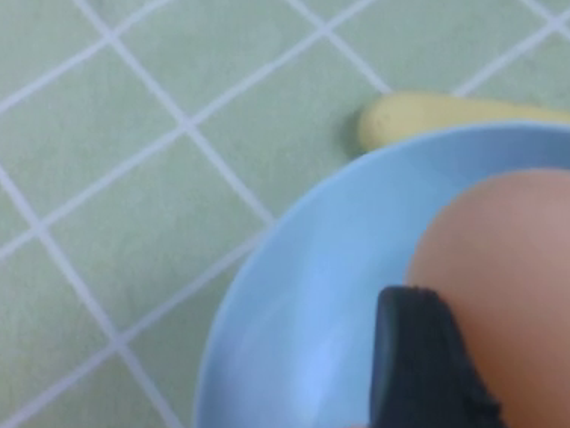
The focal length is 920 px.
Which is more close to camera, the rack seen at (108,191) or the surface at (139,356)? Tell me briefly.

No rack in view, so I can't say.

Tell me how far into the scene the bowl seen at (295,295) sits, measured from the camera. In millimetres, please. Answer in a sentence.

The scene depth at the bowl seen at (295,295) is 200 mm.

